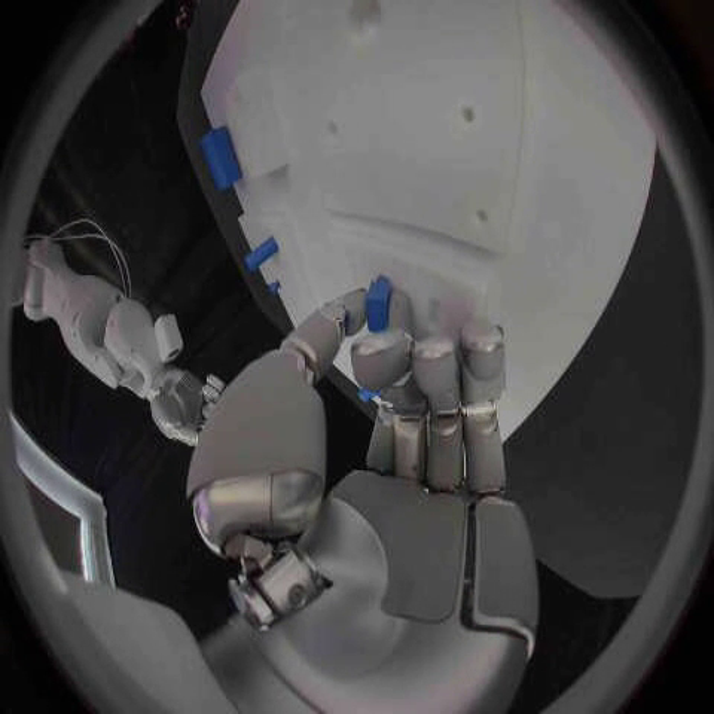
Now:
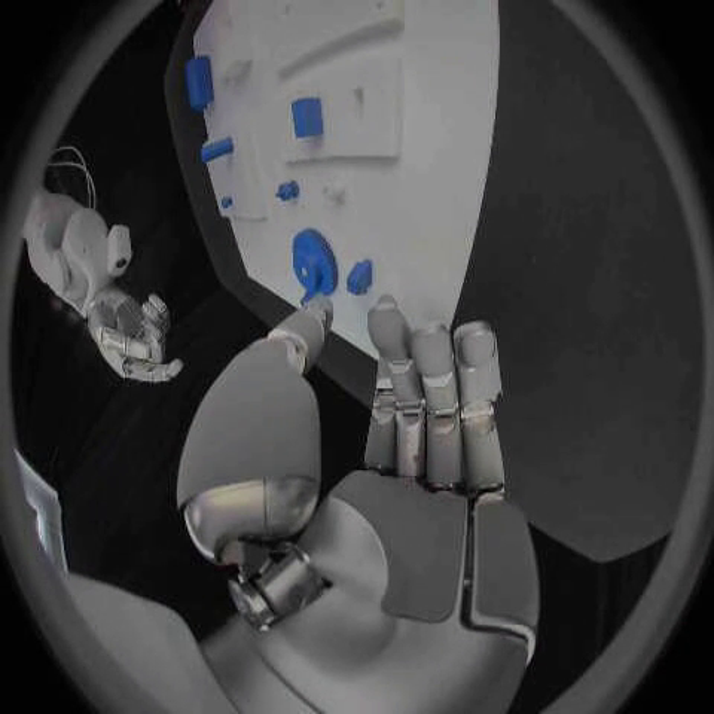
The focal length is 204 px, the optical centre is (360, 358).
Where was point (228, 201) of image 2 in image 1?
[277, 284]
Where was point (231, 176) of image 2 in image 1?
[275, 265]
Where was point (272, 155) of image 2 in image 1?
[325, 275]
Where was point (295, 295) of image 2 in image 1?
[348, 370]
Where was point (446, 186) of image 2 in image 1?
[502, 396]
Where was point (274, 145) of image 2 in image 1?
[326, 268]
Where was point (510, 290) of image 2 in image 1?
[536, 456]
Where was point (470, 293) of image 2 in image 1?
[505, 446]
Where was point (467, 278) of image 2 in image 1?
[505, 439]
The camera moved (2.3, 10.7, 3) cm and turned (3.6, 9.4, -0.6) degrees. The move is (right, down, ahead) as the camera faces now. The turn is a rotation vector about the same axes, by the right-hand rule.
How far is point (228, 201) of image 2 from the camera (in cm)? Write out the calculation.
Match in image 1: (277, 284)
Lens distortion: too large to triangulate
Depth by eye ≈ 21.1 cm
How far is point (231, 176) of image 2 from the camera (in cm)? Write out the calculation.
Match in image 1: (275, 265)
Lens distortion: too large to triangulate
Depth by eye ≈ 19.1 cm
